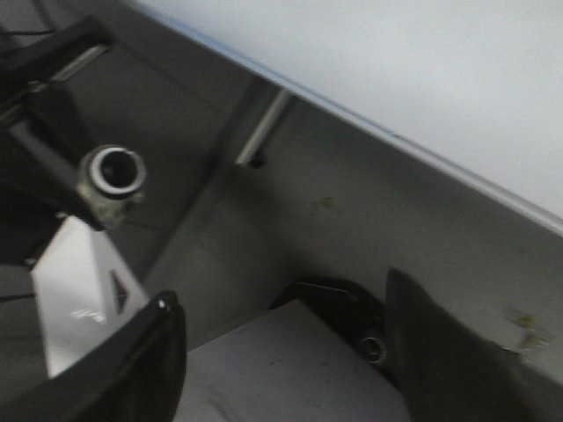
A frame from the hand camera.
### Estimate the camera's range to point (251, 257).
Approximately 116.2 cm.

### Estimate the camera's range to point (201, 200).
Approximately 127.2 cm.

### Estimate the camera's range to point (519, 307).
Approximately 85.6 cm.

### Estimate the camera's range to point (506, 21).
Approximately 27.9 cm.

### Estimate the camera's range to point (500, 42).
Approximately 28.9 cm.

### Estimate the camera's range to point (518, 15).
Approximately 27.1 cm.

### Give me the depth of point (130, 92).
Approximately 96.7 cm.

### What distance separates point (506, 21) from point (130, 92)?
Approximately 84.5 cm.

